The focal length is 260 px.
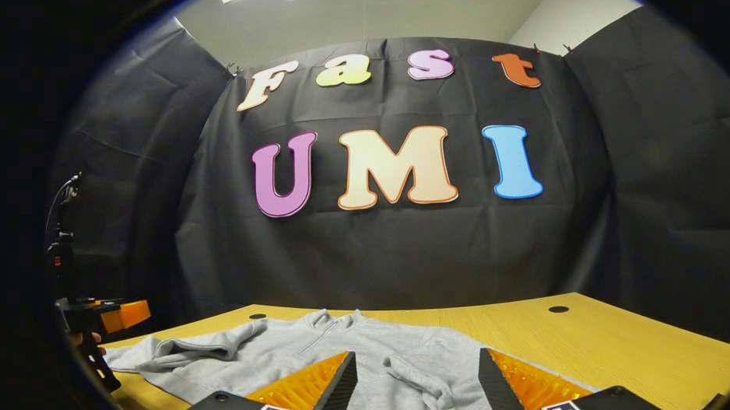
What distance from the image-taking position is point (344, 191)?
0.791 metres

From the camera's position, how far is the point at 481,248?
0.653 meters

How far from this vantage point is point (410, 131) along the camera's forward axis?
2.600 feet

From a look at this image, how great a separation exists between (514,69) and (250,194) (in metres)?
1.199

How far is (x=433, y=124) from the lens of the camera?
2.565 ft

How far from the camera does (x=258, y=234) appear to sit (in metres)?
0.846

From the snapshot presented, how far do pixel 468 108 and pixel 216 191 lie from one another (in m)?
1.036

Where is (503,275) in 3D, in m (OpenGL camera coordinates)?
(0.401, -0.228, -0.619)

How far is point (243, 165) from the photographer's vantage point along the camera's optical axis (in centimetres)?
92.2

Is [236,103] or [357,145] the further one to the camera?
[236,103]

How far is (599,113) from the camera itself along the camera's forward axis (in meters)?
0.604

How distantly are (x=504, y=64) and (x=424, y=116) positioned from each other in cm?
51.5

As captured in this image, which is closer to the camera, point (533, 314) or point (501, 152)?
point (533, 314)

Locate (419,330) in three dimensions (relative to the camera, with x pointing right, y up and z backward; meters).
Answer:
(0.103, -0.288, -0.442)

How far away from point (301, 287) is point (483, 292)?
22.84 inches

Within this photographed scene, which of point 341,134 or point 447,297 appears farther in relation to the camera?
point 341,134

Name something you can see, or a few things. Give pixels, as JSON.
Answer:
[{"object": "stand", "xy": [64, 243]}, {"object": "table", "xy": [621, 343]}]

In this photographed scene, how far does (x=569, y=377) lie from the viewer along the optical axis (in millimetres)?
161
